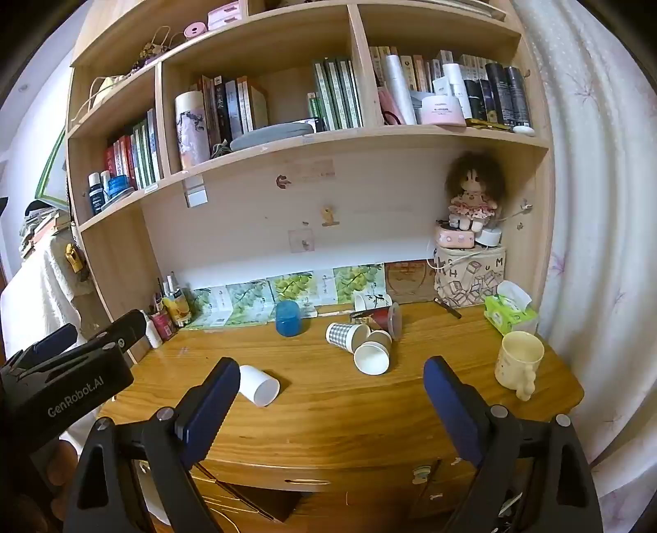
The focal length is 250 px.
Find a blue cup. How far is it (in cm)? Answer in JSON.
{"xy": [288, 313], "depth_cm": 66.2}
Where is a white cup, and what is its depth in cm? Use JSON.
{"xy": [258, 387], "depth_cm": 42.9}
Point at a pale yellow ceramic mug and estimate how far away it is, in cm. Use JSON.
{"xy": [521, 350], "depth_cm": 38.8}
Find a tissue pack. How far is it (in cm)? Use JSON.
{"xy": [503, 313], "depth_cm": 49.0}
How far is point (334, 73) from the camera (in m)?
0.399
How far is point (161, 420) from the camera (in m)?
0.062
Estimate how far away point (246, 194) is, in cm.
67.4
